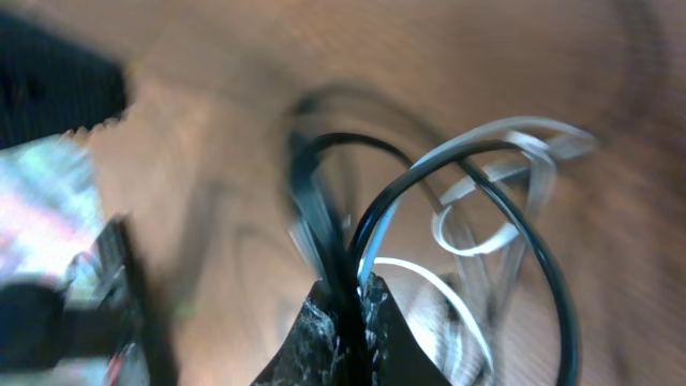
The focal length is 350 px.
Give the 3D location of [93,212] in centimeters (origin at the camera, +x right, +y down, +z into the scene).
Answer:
(-64.8, 5.6, 90.8)

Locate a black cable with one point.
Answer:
(318,204)

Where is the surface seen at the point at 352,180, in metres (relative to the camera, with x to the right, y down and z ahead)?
(0.012, -0.010, 0.328)

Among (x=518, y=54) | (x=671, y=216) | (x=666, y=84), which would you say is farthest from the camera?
(x=518, y=54)

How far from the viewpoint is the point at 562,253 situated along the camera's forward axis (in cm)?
21.7

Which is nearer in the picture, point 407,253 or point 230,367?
point 407,253

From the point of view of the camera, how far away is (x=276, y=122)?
16.57 inches

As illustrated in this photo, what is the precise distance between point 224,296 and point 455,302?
0.812 ft

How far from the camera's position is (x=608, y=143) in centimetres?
22.2

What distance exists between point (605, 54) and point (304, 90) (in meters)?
0.28

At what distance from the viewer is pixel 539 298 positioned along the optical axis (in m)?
0.22

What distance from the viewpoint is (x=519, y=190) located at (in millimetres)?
243

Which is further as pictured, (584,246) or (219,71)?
(219,71)

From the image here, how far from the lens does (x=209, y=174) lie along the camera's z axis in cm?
46.6

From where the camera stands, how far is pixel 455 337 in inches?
9.31

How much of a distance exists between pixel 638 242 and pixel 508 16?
20.1 centimetres

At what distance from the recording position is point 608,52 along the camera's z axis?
0.782 feet

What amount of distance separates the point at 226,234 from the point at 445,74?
290 mm
